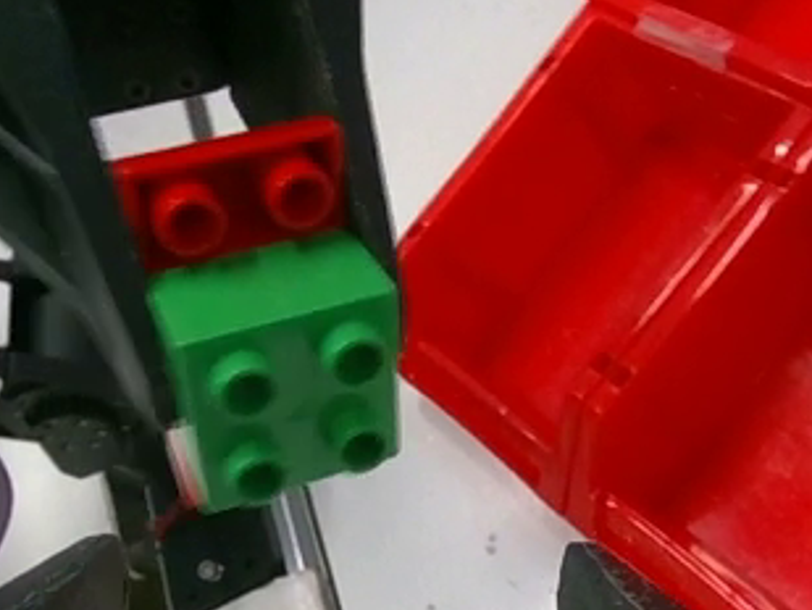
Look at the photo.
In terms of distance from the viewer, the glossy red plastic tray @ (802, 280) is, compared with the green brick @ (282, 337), farther.
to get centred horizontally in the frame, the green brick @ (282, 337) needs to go right.
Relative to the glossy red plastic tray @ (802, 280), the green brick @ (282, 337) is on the left in the image.
